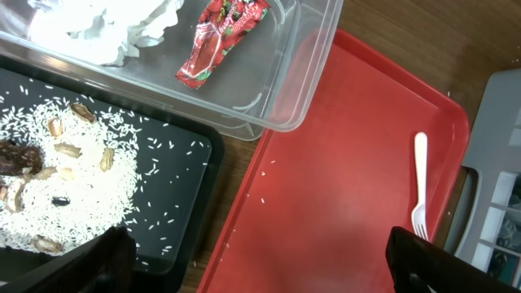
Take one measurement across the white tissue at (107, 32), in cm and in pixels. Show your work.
Physical size ~ 12.7 cm
Edges: (29, 32), (163, 32)
Apparent size = 163 - 29 = 134 px
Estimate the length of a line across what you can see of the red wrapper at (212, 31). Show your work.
Physical size ~ 4.3 cm
Edges: (199, 20), (231, 48)
Apparent size = sqrt((231 - 199)**2 + (48 - 20)**2) = 43 px
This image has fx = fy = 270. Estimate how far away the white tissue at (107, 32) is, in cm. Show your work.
Distance = focal length * physical size / apparent size = 270 * 12.7 / 134 = 25.6 cm
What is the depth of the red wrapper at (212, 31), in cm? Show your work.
Distance = focal length * physical size / apparent size = 270 * 4.3 / 43 = 27.0 cm
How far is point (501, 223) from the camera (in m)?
0.348
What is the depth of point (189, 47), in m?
0.293
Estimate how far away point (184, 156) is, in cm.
29.7
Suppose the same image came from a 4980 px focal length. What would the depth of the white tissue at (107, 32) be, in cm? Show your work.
Distance = focal length * physical size / apparent size = 4980 * 12.7 / 134 = 472.0 cm
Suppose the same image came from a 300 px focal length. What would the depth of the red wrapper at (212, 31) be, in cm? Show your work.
Distance = focal length * physical size / apparent size = 300 * 4.3 / 43 = 30.0 cm
